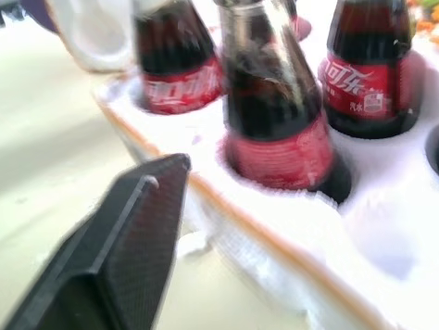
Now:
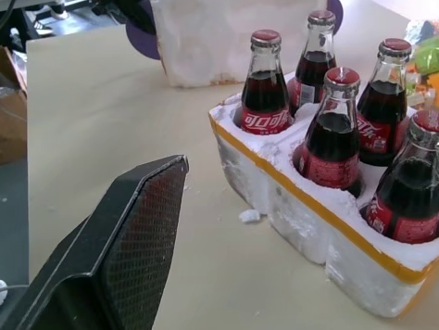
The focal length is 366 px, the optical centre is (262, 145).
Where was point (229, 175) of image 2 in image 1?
hidden
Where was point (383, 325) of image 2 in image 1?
out of view
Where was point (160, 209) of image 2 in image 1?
on the gripper
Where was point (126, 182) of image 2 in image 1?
on the gripper
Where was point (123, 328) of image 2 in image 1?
on the gripper
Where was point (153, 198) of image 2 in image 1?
on the gripper
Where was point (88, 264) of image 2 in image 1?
on the gripper
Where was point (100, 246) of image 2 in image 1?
on the gripper
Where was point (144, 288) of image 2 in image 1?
on the gripper
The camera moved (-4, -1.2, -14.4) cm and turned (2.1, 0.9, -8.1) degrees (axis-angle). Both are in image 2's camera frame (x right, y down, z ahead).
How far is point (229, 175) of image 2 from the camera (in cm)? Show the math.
In image 1: hidden, so can't triangulate
Estimated depth ≈ 39.8 cm
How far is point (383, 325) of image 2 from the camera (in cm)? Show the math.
In image 1: out of view, so can't triangulate
Estimated depth ≈ 31.1 cm
